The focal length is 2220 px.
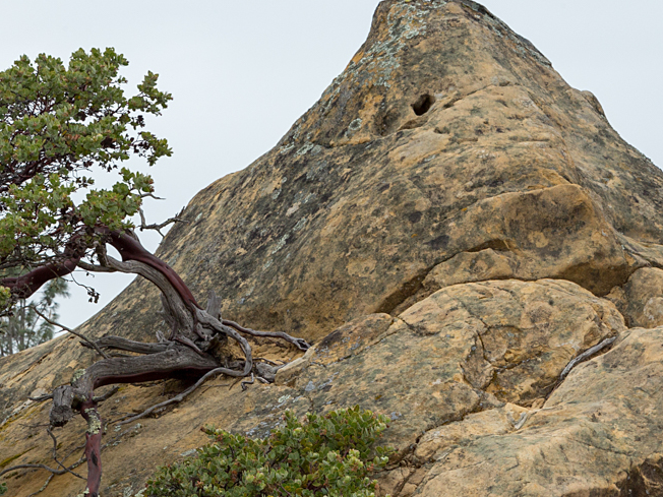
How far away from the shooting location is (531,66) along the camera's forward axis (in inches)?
1023

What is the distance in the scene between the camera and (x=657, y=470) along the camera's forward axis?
14.5 metres

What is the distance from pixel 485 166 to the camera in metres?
20.6

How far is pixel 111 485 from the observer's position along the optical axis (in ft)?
57.8

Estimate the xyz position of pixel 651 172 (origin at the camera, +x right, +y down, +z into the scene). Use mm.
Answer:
(3467, -826, 24222)

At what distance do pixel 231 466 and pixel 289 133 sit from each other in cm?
1106

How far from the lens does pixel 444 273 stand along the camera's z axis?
1953cm

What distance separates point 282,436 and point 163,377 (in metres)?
5.45

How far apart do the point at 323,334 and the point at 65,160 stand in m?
3.14

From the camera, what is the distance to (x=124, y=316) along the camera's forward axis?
24187 mm

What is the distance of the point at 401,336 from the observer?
18.1 meters

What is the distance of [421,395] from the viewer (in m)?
16.7

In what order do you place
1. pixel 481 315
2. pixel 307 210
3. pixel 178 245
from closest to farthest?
pixel 481 315 → pixel 307 210 → pixel 178 245

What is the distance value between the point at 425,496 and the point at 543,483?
0.98 metres

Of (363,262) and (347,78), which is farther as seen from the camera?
(347,78)

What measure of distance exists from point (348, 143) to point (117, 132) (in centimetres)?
471

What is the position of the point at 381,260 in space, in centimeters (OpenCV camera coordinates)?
(46, 11, 2027)

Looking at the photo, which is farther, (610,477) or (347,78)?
(347,78)

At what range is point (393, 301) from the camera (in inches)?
780

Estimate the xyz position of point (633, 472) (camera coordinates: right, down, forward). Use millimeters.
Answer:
(1949, 1447, 14390)

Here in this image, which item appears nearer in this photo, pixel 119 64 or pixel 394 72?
pixel 119 64

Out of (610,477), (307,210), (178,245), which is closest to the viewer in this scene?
(610,477)

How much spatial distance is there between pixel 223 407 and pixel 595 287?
11.5ft
